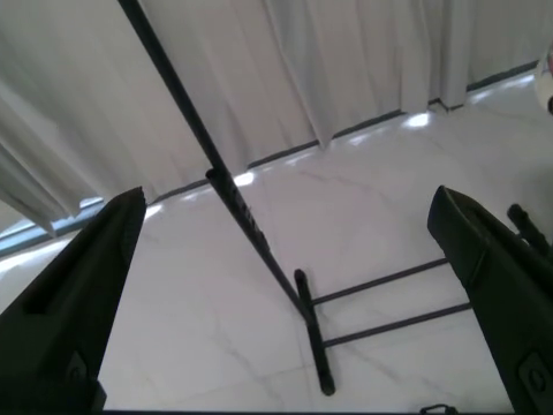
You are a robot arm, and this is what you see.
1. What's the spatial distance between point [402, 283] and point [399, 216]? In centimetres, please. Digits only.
26.3
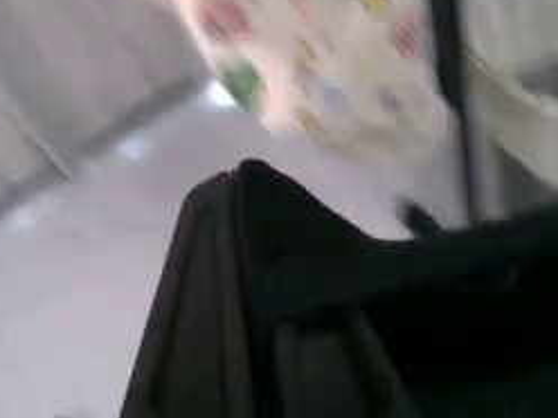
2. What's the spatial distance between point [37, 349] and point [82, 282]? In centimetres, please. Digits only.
16.3
